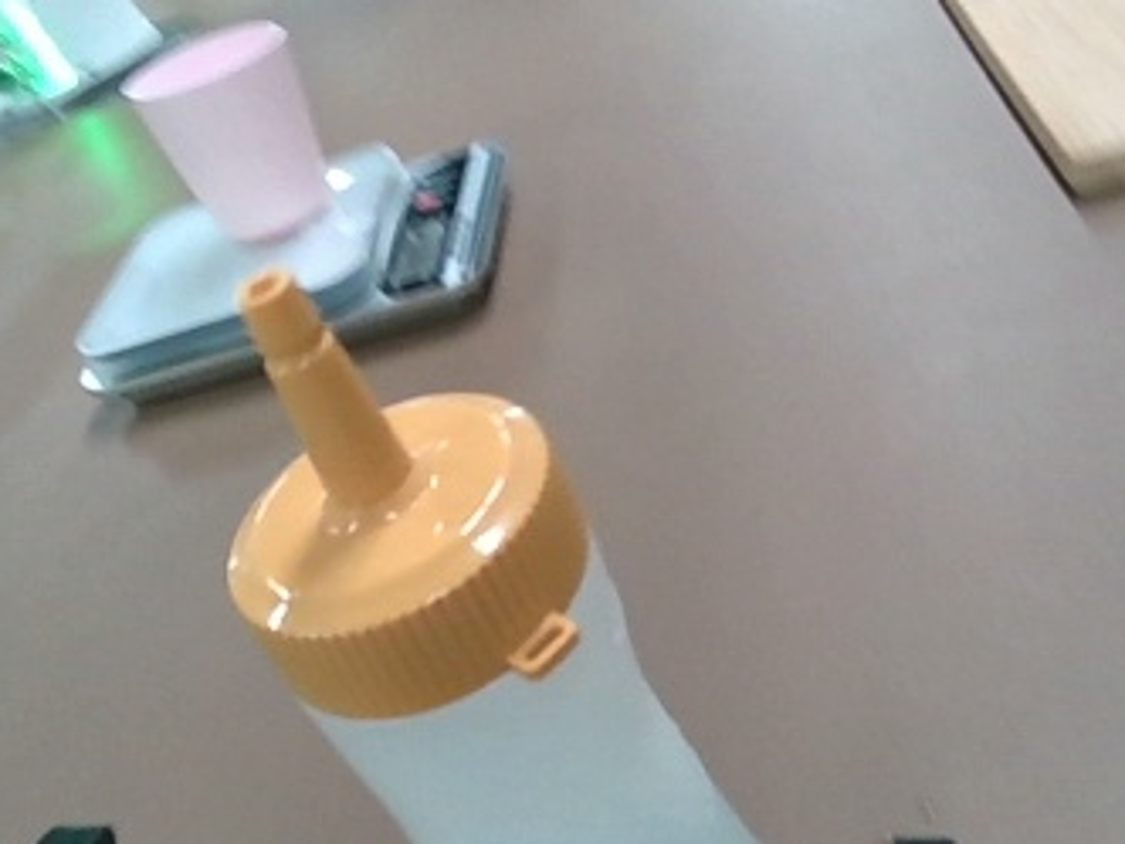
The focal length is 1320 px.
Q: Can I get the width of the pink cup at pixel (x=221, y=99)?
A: about 0.067 m
